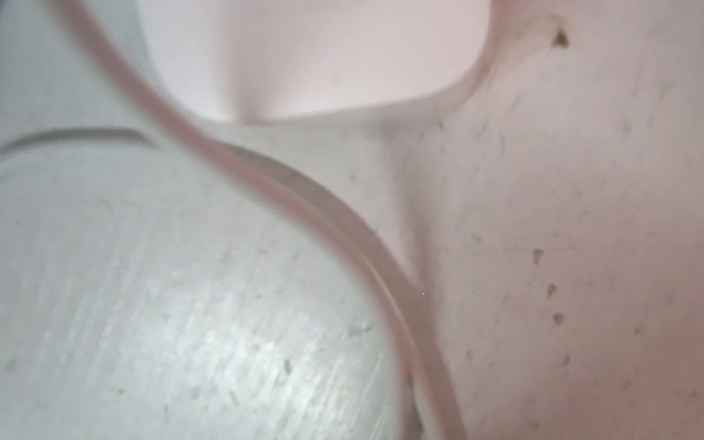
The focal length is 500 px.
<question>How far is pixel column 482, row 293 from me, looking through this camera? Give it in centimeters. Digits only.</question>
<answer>8.6</answer>
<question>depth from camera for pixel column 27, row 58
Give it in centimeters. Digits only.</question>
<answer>10.3</answer>
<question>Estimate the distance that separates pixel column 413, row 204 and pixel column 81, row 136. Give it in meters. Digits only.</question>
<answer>0.060</answer>
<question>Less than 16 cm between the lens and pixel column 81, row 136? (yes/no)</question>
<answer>Yes</answer>
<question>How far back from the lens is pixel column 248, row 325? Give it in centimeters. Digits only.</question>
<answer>9.9</answer>
